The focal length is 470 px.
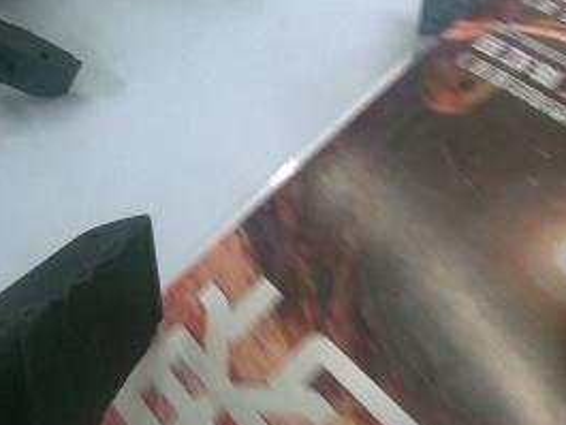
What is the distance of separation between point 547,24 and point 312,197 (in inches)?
3.44

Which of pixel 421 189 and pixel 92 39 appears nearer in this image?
pixel 421 189

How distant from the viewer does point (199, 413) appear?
0.095 metres

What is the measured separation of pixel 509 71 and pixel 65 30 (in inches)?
7.21

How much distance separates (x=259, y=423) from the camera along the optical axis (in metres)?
0.092

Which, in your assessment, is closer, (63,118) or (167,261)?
(167,261)

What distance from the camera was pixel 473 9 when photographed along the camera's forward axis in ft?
0.435

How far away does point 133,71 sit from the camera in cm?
19.0

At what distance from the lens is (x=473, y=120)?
0.375ft

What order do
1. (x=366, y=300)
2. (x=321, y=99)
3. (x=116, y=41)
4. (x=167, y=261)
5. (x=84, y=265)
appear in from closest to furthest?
(x=84, y=265) → (x=366, y=300) → (x=167, y=261) → (x=321, y=99) → (x=116, y=41)

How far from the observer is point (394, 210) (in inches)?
4.21

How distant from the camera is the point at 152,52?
0.636ft

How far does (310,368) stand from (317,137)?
8.6 cm

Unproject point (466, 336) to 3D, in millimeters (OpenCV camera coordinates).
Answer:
(37, 25, 91)

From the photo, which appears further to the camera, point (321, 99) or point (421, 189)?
point (321, 99)

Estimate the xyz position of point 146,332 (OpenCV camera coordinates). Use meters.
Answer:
(-0.023, 0.021, 0.085)

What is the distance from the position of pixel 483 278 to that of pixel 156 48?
0.522ft

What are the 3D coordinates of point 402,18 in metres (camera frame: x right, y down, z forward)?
(0.048, -0.078, 0.181)

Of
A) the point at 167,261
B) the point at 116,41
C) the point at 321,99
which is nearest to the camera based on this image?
the point at 167,261

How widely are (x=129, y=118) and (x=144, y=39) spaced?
0.140 feet

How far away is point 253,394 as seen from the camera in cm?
9.5

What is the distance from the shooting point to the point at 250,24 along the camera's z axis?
193 mm
